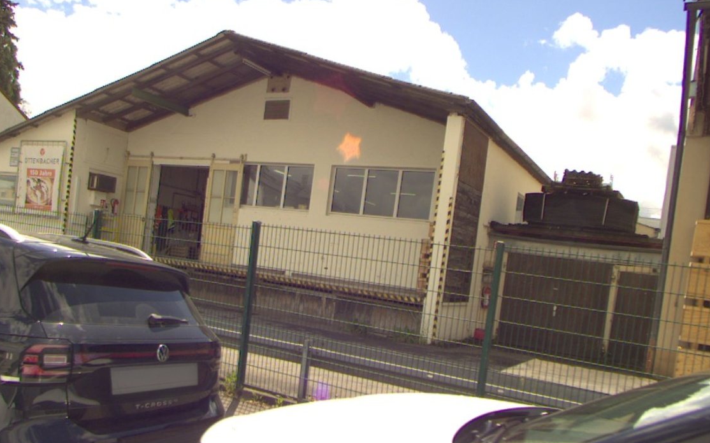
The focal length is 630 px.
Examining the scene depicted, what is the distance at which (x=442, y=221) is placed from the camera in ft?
43.7

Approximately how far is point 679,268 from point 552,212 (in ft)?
11.3

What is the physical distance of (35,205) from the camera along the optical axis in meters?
19.5

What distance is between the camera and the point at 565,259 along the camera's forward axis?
49.5 feet

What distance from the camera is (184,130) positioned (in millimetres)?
19740

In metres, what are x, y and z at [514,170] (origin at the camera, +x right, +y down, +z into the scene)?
(4.23, -1.26, 17.36)

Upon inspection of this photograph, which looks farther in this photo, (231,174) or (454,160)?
(231,174)

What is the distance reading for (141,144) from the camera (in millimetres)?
20526

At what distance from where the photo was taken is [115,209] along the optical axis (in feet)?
66.5

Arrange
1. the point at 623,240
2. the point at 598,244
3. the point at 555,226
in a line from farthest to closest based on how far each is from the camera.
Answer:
1. the point at 598,244
2. the point at 555,226
3. the point at 623,240

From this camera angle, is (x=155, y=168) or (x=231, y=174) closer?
(x=231, y=174)

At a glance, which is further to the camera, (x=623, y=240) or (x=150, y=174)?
(x=150, y=174)

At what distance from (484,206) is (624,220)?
3028mm

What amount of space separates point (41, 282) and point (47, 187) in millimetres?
18483

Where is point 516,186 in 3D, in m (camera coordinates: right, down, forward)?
(4.39, -0.89, 17.76)

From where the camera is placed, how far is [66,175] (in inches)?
749

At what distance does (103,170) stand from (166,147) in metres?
2.17

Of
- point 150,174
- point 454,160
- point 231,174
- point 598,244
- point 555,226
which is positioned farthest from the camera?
point 150,174

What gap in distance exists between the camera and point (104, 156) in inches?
789

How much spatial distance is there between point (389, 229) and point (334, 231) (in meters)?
1.61

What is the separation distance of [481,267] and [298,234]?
16.6 feet

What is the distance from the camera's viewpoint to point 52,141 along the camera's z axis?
19.3 m

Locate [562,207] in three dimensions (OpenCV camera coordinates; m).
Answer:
(4.77, -0.28, 15.06)
